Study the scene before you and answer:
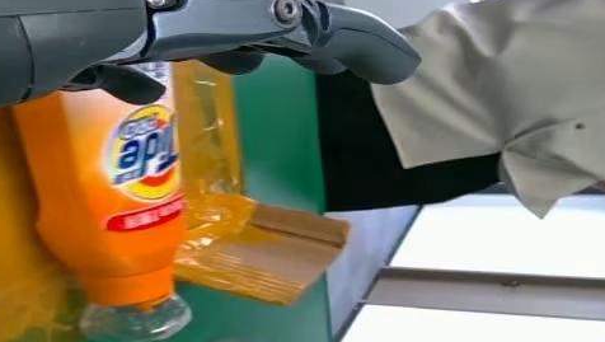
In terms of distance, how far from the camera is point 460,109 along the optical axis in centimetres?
94.1

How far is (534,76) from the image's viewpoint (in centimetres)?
88.6

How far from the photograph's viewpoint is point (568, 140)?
34.86 inches

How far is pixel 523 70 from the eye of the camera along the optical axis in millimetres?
886

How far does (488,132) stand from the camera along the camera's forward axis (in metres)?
0.943

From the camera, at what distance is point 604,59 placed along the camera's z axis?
862mm
